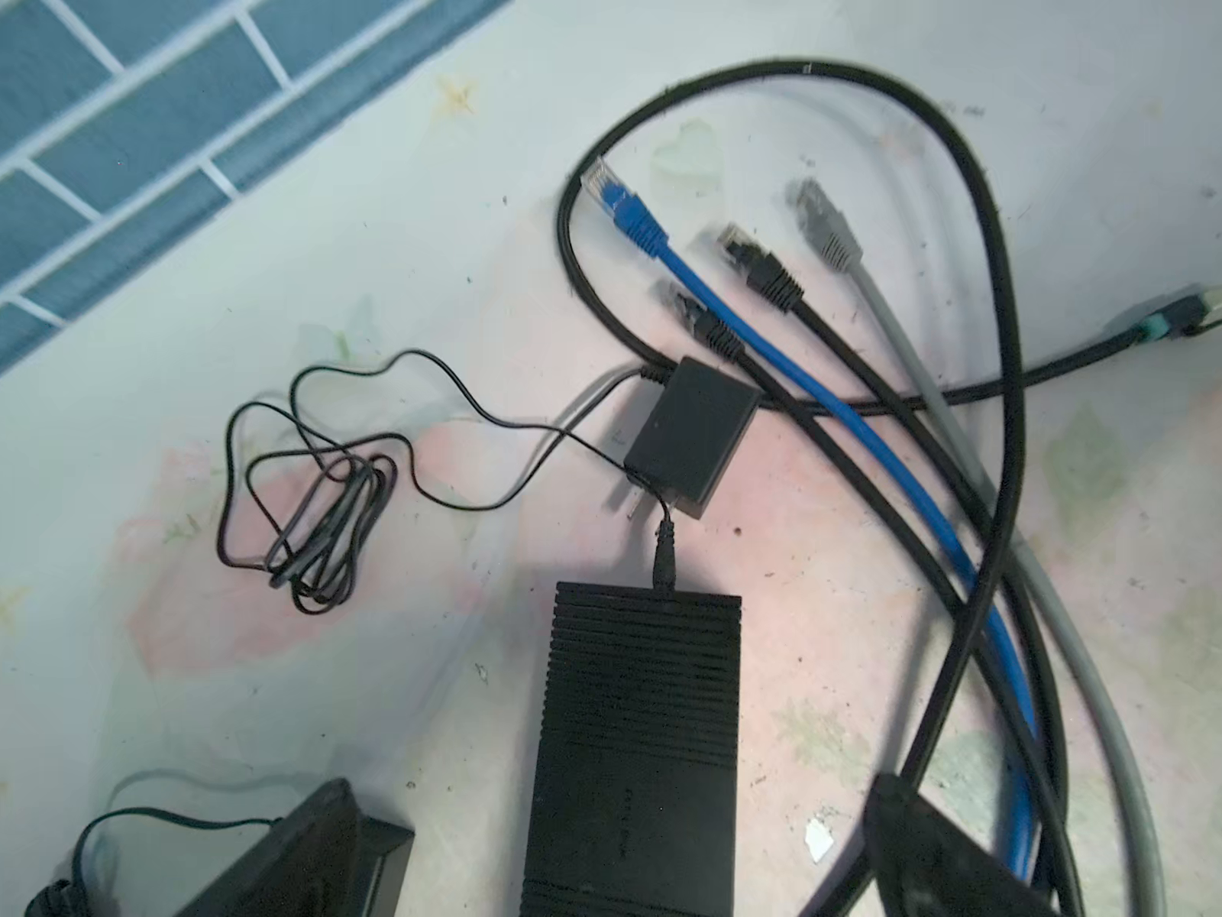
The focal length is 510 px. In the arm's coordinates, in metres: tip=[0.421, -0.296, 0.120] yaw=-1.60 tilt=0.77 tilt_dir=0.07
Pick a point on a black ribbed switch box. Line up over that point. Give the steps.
Black ribbed switch box: pixel (633, 816)
Where the gripper would land: (625, 742)
Error right in the picture ≈ 0.003 m
Error up in the picture ≈ -0.020 m
Picture right, in the arm's axes = (cos(yaw), sin(yaw)) = (cos(-1.60), sin(-1.60)) = (-0.029, -1.000)
Picture up, in the arm's axes = (-sin(yaw), cos(yaw)) = (1.000, -0.029)
Move = error right × picture right + error up × picture up = 0.003 × (-0.029, -1.000) + (-0.020) × (1.000, -0.029) = (-0.020, -0.002) m
New position = tip + move = (0.421, -0.296) + (-0.020, -0.002) = (0.401, -0.298) m
Distance to move = √((-0.020)² + (-0.002)²) = 0.02010 m
Lined up before the move (within 0.02 m)? 0.02010 ≥ 0.02, so no
